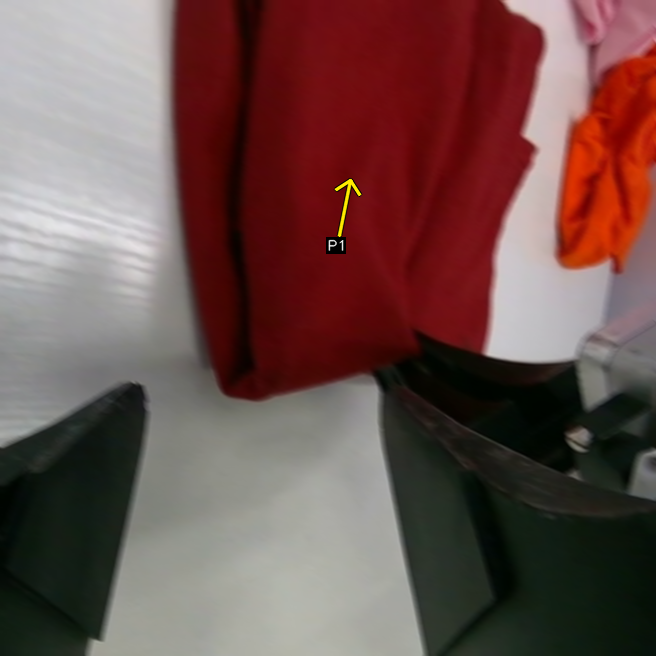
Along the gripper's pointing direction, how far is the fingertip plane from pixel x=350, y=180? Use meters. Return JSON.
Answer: {"value_m": 0.105}
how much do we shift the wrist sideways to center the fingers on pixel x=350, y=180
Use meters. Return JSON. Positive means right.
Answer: {"right_m": 0.033}
